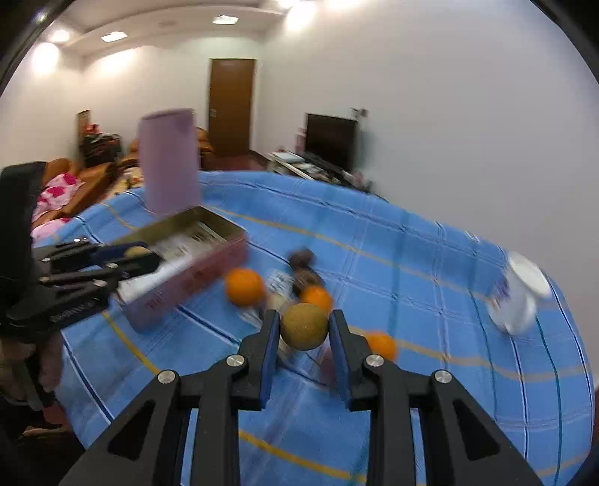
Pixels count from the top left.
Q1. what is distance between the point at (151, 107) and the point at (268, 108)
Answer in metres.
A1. 2.15

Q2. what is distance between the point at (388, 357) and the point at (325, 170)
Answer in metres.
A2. 1.98

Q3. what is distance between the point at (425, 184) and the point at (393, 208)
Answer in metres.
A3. 1.12

